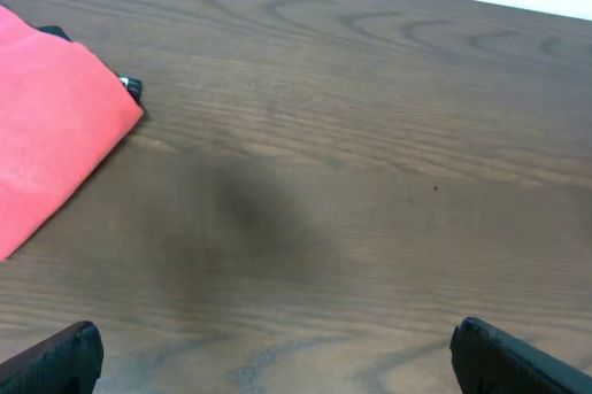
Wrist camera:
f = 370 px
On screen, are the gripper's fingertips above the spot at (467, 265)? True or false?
False
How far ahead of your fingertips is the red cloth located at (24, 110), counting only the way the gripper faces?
Around 248mm
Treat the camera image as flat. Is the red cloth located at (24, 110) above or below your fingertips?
Above
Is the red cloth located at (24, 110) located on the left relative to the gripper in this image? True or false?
True
